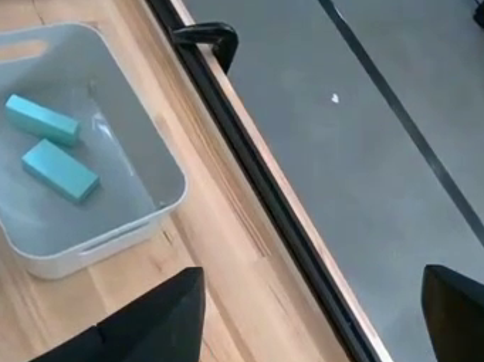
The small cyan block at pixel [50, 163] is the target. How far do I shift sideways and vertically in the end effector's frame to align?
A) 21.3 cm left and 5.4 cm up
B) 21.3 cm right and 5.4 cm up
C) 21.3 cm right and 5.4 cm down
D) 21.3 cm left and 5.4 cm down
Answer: D) 21.3 cm left and 5.4 cm down
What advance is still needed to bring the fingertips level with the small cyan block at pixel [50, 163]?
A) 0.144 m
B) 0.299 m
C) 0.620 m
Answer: B) 0.299 m
